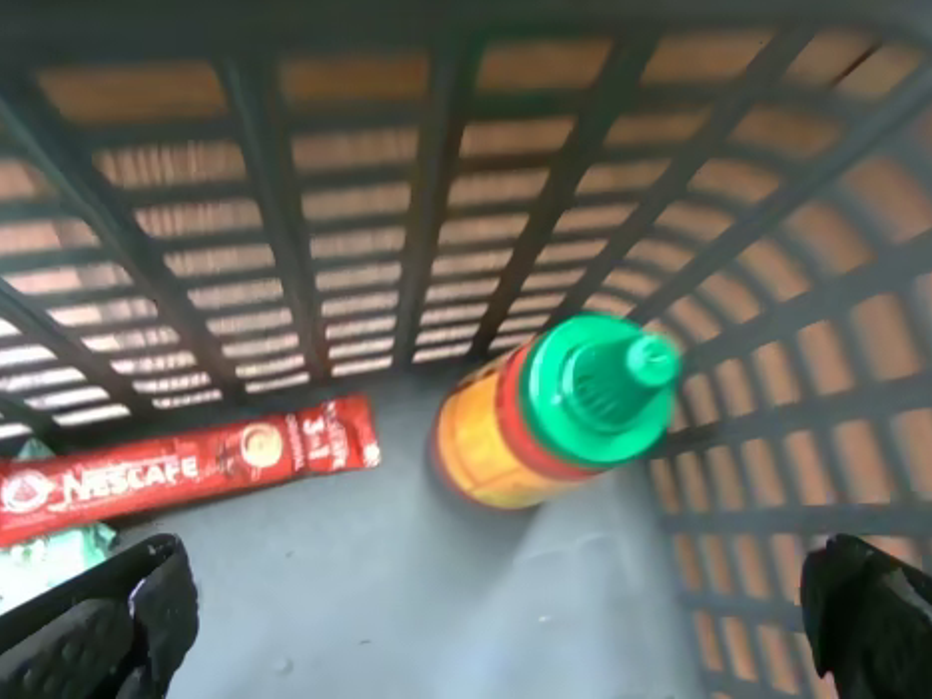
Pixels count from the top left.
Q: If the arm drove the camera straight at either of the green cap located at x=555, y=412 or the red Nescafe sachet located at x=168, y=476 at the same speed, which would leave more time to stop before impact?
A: the red Nescafe sachet
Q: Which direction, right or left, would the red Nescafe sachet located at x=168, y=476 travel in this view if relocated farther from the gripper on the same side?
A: left
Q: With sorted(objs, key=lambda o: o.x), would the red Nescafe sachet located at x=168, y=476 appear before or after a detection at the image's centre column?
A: before
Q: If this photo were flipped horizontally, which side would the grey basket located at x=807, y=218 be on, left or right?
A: left
